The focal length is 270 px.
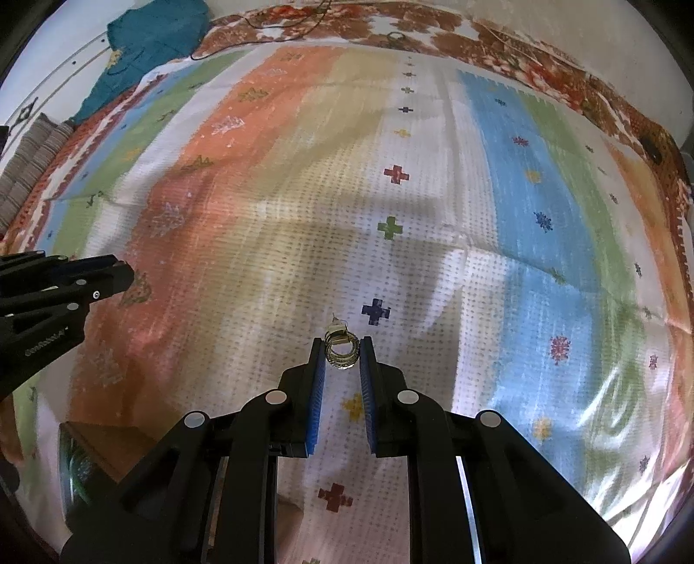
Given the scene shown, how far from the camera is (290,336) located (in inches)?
6.03

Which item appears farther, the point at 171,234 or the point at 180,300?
the point at 171,234

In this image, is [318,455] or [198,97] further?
[198,97]

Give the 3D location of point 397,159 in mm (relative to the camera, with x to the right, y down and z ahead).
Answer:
(43, -104, 204)

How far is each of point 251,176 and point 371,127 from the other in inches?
4.80

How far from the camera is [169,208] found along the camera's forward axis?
19.5 centimetres

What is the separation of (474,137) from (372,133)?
11.0cm

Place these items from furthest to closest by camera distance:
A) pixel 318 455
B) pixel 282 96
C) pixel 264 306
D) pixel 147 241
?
pixel 282 96, pixel 147 241, pixel 264 306, pixel 318 455

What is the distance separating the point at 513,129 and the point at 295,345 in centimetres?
34.5

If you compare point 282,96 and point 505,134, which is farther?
point 282,96

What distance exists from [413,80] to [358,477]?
1.386 ft

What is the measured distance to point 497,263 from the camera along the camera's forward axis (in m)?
0.161

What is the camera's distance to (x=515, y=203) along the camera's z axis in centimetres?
19.1

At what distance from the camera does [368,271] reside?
16.6cm

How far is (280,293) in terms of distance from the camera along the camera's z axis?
16.4cm

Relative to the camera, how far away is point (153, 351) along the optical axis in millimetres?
148

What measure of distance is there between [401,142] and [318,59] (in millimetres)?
256

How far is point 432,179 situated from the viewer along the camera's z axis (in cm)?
19.6

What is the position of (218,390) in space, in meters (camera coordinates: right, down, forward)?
(-0.078, 0.065, 0.141)

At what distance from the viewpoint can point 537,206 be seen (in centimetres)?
19.2

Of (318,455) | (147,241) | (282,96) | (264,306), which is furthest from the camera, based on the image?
(282,96)

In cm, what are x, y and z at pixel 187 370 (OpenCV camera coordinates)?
(-10.4, 5.6, 14.5)

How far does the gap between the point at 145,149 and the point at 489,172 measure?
1.269 ft
